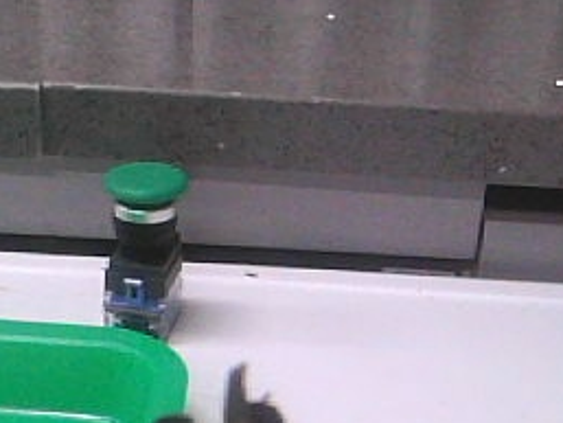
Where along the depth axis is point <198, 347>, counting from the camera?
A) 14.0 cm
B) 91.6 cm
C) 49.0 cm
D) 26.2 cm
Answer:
C)
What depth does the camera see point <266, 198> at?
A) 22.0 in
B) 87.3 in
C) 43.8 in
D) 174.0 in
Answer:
A)
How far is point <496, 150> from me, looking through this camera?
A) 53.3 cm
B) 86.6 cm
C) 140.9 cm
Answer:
A)
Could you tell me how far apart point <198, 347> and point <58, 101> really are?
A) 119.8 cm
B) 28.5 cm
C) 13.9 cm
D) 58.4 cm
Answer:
C)
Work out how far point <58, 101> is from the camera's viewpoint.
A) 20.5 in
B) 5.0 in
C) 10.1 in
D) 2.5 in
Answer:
A)
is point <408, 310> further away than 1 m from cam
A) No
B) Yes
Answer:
A)
